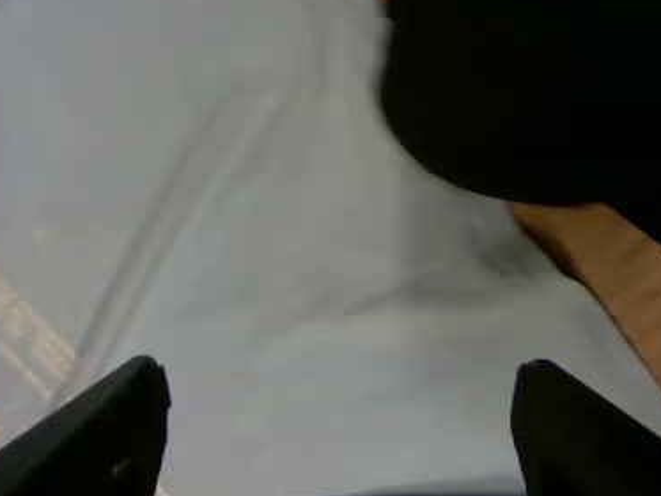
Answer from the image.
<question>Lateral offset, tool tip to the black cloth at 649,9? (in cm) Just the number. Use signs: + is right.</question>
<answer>+10.1</answer>
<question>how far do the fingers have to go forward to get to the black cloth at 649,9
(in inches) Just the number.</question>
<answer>4.8</answer>
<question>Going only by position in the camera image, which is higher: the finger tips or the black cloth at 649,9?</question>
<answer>the black cloth at 649,9</answer>
